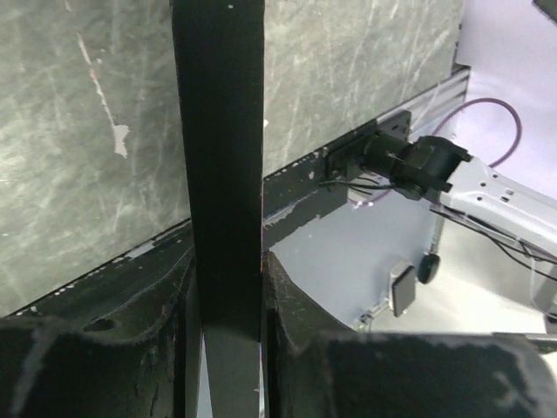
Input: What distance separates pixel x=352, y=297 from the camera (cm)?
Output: 83.9
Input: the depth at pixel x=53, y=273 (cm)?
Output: 36.0
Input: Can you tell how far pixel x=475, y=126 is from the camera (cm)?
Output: 78.7
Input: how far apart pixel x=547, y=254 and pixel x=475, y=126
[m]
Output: 0.366
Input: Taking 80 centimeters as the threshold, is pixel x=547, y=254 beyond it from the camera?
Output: no
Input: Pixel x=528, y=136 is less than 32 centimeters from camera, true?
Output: no
